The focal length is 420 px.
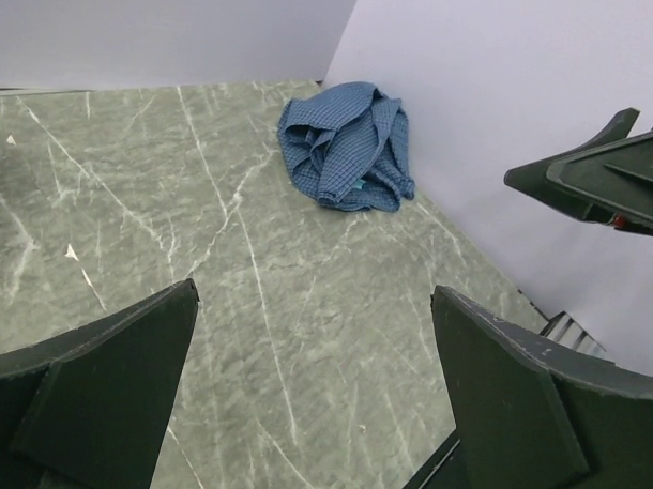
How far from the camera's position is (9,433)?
65 millimetres

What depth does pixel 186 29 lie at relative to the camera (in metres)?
0.69

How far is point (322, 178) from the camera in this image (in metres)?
0.66

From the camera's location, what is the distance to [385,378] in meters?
0.53

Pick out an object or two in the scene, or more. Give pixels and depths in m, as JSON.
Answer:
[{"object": "blue checked cloth", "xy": [347, 144], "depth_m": 0.685}]

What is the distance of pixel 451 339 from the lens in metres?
0.13

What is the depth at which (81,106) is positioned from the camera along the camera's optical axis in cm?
62.2

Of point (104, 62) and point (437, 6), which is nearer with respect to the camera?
point (104, 62)

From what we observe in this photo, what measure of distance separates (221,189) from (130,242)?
0.16 meters

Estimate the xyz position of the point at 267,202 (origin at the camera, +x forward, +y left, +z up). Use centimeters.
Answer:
(64.3, 9.1, 6.4)

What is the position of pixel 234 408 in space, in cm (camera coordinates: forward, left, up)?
(43.5, 9.5, -17.0)

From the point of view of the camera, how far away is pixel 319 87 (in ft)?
3.23

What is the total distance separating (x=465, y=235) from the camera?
0.79m

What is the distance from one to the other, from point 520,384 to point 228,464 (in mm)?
392

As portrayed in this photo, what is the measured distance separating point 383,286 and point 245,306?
21.5 cm

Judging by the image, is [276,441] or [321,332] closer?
[276,441]

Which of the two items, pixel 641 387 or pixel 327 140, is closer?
pixel 641 387

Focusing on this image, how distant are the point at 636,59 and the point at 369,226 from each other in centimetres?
44.7
